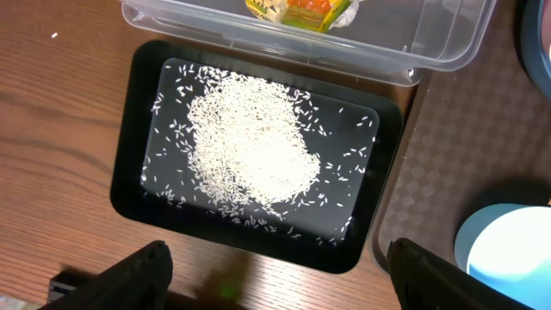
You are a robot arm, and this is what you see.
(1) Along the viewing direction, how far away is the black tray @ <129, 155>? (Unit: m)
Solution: about 0.308 m
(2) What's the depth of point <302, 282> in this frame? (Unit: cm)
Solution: about 33.4 cm
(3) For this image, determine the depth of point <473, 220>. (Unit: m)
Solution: about 0.300 m
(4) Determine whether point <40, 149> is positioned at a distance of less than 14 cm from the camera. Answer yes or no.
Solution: no
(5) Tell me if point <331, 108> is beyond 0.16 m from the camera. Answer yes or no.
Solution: yes
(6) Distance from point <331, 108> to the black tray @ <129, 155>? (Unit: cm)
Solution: about 22.9 cm
